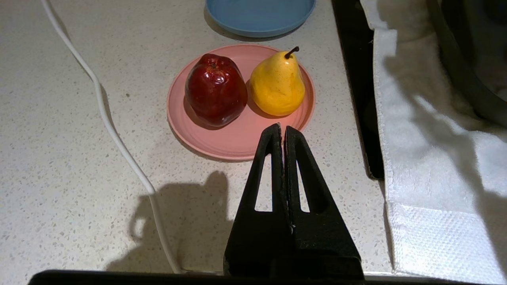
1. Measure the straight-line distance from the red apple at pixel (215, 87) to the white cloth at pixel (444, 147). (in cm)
27.6
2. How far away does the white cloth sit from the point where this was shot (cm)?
30.4
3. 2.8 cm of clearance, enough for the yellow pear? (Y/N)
N
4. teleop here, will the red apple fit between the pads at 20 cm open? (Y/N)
Y
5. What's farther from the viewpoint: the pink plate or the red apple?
pink plate
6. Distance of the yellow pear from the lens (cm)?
31.3
